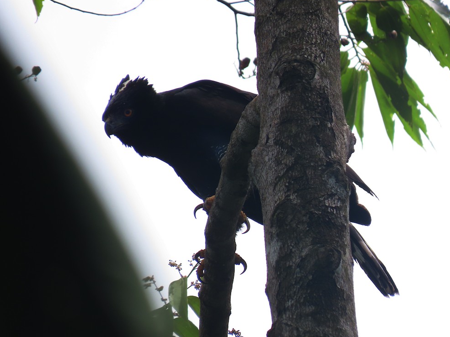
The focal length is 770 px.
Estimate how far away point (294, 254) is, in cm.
77.4
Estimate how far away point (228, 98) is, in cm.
142.3
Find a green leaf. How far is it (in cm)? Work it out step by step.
Position in the image: (397, 98)
Edge pixels: (368, 48), (422, 146)
Apparent span = √((422 - 368)² + (146 - 48)²) = 112 px
Physical span ≈ 18.0 cm
Depth = focal length × physical span / apparent span = 770 × 18.0 / 112 = 123.8 cm
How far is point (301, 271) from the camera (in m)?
0.765
